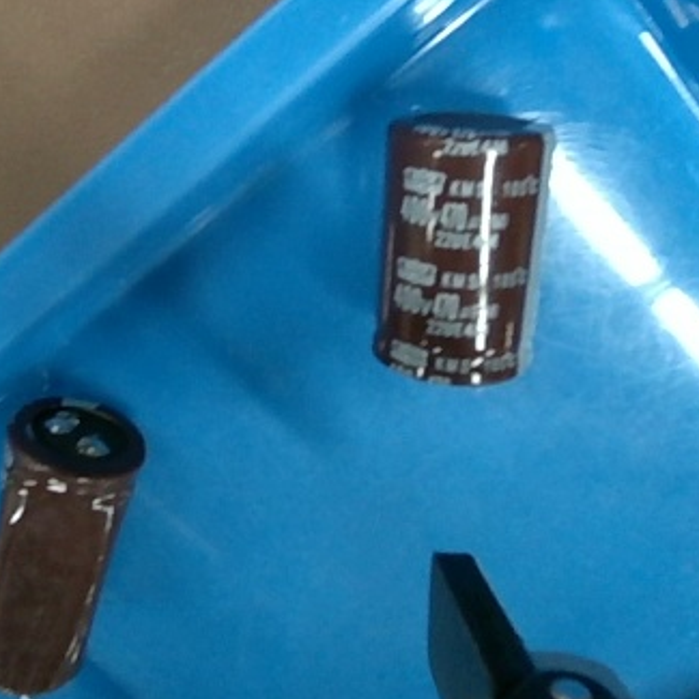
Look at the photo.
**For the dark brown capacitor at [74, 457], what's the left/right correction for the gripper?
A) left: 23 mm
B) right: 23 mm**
A

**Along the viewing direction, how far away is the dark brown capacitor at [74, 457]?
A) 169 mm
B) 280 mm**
A

